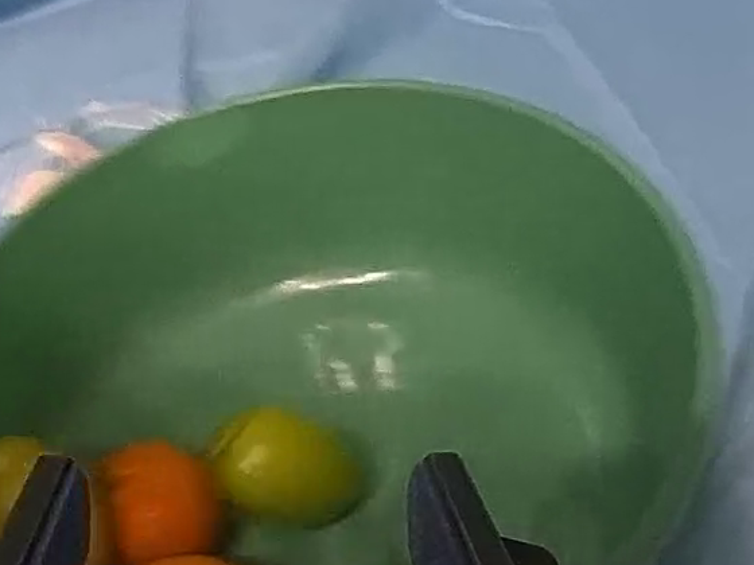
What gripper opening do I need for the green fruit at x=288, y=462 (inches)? Around 1.8in, I'd say.
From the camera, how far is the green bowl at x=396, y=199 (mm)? 272mm from the camera.
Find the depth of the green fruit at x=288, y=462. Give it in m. Close to 0.220m.
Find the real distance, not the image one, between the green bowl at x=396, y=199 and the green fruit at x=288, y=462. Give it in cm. Around 9.9cm, point to point.
